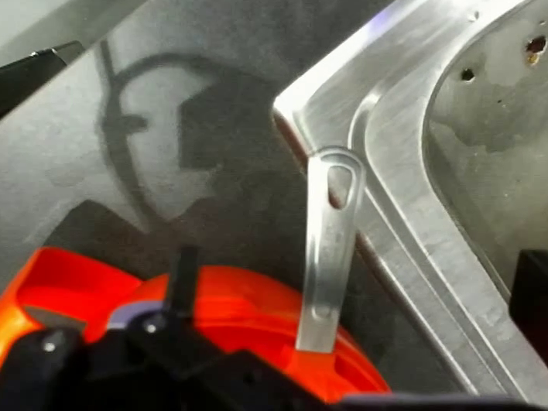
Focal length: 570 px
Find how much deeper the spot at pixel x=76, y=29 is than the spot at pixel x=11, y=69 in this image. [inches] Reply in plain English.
The front-to-back separation from the spot at pixel x=11, y=69 back to the spot at pixel x=76, y=29 is 16.7 in.
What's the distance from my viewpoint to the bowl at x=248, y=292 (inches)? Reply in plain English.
The distance from the camera to the bowl at x=248, y=292 is 8.5 in.
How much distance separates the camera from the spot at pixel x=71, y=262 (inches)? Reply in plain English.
Relative to the camera, the spot at pixel x=71, y=262 sits at a depth of 9.2 in.
